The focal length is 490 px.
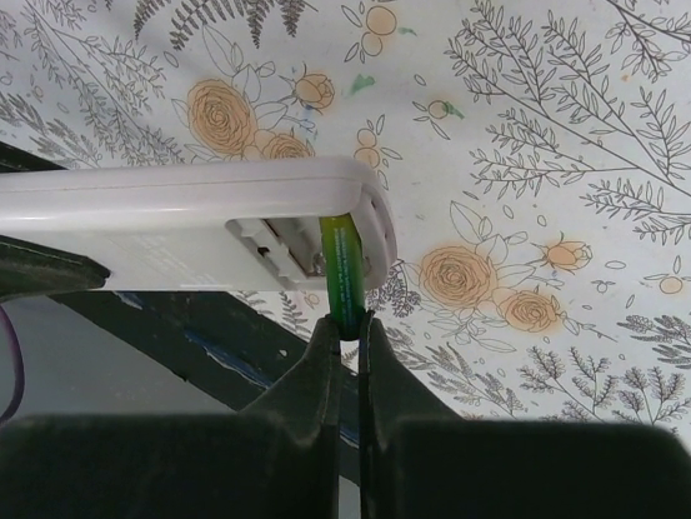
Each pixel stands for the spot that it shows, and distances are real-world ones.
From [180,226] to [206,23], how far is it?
0.505 ft

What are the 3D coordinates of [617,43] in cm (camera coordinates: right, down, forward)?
(9.9, -7.9, 17.5)

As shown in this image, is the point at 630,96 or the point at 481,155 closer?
the point at 630,96

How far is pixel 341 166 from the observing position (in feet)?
0.35

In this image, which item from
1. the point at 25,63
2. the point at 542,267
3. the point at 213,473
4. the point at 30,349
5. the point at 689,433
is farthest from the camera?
the point at 30,349

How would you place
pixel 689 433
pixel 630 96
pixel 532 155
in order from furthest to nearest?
pixel 689 433 → pixel 532 155 → pixel 630 96

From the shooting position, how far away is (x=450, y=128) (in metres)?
0.21

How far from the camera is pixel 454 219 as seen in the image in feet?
0.78

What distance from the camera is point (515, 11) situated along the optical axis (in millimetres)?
182

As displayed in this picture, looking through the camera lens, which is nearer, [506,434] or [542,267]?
[506,434]

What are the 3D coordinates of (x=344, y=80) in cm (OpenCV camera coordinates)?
(0.0, -8.0, 21.9)

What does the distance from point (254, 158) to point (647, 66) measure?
7.09 inches

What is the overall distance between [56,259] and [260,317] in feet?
0.67

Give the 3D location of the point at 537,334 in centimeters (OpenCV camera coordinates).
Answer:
(10.3, 4.0, 25.8)

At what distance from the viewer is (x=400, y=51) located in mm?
204

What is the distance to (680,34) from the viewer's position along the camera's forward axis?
6.58 inches

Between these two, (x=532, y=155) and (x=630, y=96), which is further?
(x=532, y=155)

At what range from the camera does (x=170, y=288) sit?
15.4cm

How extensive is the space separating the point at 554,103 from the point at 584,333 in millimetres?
120

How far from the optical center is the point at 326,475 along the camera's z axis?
5.2 centimetres

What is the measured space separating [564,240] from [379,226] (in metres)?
0.14

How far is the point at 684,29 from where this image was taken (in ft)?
0.54

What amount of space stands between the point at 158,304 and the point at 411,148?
233 millimetres
